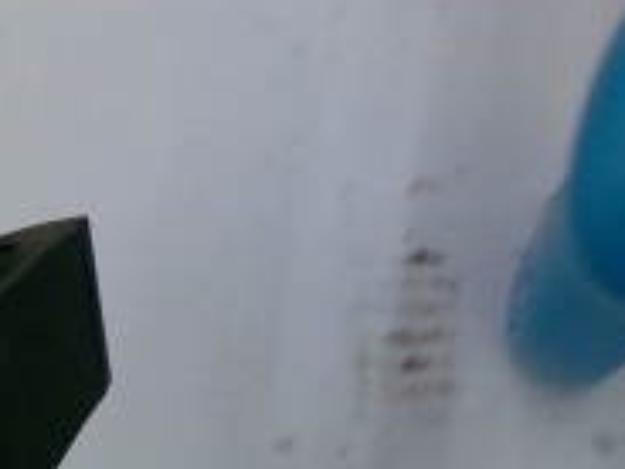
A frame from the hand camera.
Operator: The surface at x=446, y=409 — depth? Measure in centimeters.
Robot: ~29.1 centimeters
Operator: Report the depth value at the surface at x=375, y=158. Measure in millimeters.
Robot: ~331 millimeters
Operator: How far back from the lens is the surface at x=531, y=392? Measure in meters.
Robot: ~0.288 meters
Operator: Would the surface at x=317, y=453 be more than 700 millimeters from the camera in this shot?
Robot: no
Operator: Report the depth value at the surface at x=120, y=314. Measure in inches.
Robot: ~12.9 inches
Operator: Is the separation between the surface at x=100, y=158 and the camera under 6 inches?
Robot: no
